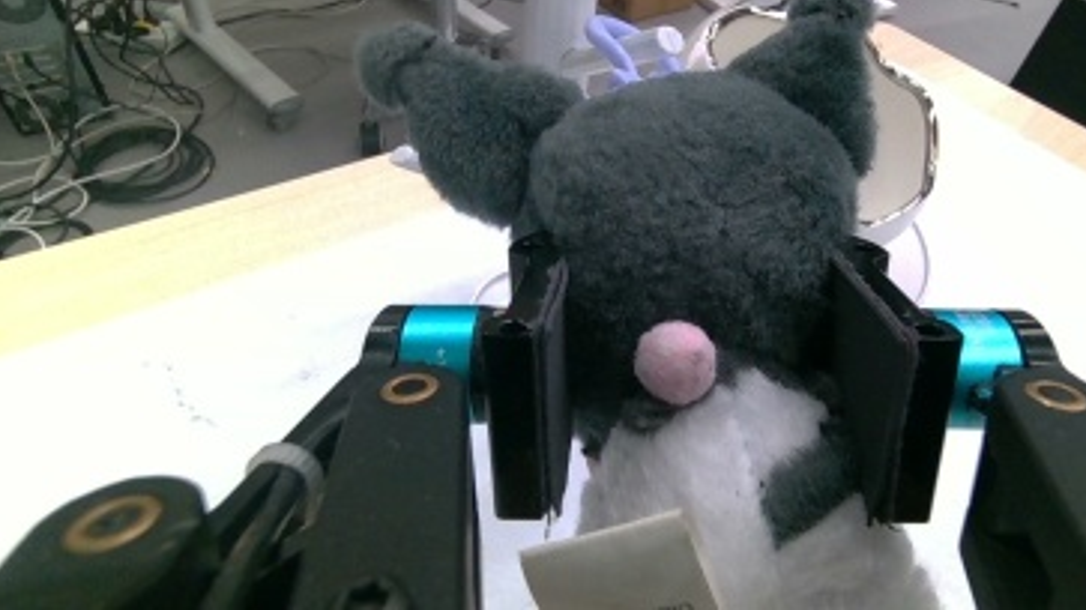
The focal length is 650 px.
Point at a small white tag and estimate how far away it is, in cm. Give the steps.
Location: (629, 566)
Endpoints: (522, 560), (701, 560)
Apparent span = 701 - 522 = 179 px
Physical span ≈ 1.8 cm
Depth = focal length × physical span / apparent span = 650 × 1.8 / 179 = 6.5 cm
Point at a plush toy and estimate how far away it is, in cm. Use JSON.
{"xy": [683, 177], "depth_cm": 8.6}
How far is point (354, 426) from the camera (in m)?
0.06
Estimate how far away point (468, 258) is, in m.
0.31
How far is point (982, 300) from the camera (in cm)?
34.5
